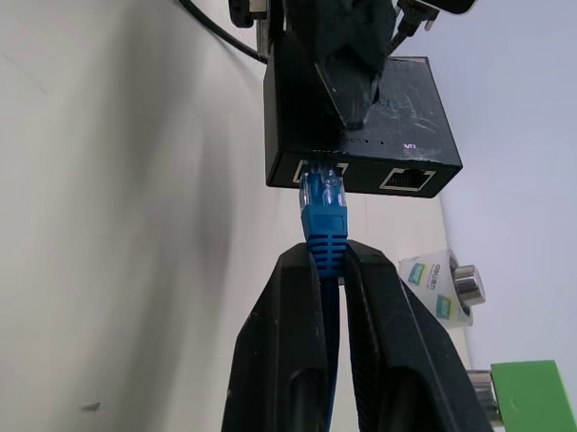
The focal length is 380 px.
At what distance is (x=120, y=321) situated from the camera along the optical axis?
0.142 m

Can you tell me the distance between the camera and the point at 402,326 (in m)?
0.064

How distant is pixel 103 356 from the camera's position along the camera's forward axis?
0.133 metres

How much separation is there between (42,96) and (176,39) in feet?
0.347

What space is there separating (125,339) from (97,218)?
4.8cm

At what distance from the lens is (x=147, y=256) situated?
16.2 centimetres

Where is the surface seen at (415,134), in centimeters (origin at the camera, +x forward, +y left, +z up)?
(12.4, -4.2, 2.7)

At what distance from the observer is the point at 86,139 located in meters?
0.154

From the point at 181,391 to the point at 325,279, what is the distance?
0.099 metres

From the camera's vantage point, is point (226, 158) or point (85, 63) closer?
point (85, 63)

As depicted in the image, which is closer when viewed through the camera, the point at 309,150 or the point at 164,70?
the point at 309,150

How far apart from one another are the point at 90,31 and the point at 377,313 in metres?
0.183

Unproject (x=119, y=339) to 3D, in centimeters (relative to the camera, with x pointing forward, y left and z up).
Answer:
(14.0, 6.4, -4.7)

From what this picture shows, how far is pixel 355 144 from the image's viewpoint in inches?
4.53

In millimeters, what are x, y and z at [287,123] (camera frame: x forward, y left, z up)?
(113, 0, 28)

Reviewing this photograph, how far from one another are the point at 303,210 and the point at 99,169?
0.101 meters

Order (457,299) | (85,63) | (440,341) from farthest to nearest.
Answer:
1. (457,299)
2. (85,63)
3. (440,341)

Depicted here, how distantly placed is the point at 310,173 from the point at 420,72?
0.224 feet

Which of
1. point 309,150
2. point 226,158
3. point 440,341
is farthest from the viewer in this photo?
point 226,158

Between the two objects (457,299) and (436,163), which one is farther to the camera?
(457,299)

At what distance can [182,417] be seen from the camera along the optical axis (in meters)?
0.151

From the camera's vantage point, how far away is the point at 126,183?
165 mm

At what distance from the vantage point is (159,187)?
0.593ft
